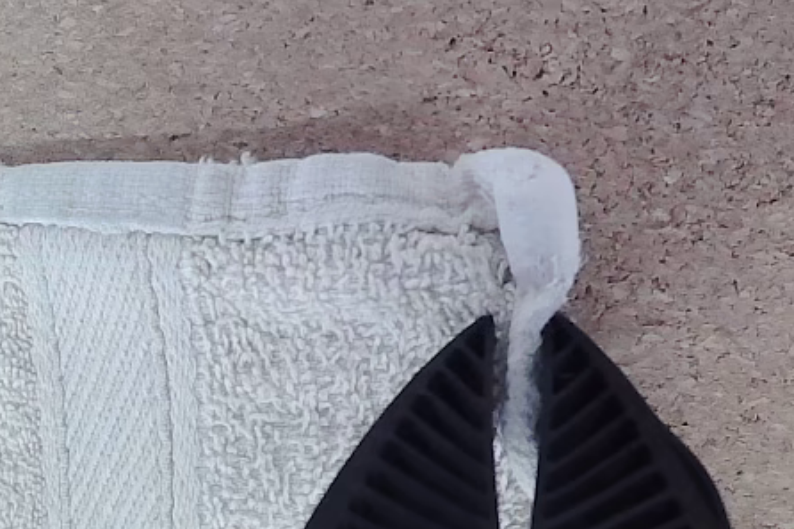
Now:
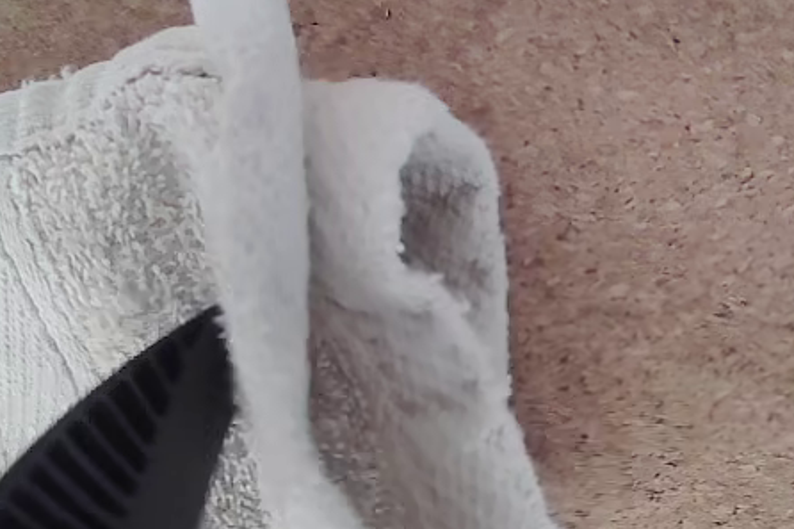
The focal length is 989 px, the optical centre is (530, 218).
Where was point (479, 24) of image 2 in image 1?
out of view
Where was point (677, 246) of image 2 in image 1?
out of view
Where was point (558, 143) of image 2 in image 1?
out of view
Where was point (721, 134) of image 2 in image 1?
out of view
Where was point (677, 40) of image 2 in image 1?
out of view
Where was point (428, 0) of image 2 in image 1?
out of view
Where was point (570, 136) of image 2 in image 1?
out of view
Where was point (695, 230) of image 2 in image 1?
out of view
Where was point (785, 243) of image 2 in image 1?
out of view
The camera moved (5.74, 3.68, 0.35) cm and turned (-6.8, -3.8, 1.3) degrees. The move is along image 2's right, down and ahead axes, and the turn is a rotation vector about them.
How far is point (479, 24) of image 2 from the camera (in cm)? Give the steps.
Same point in image 1: out of view, so can't triangulate
Depth by eye ≈ 12.2 cm
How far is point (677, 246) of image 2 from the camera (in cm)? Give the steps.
Same point in image 1: out of view, so can't triangulate
Depth by eye ≈ 12.4 cm
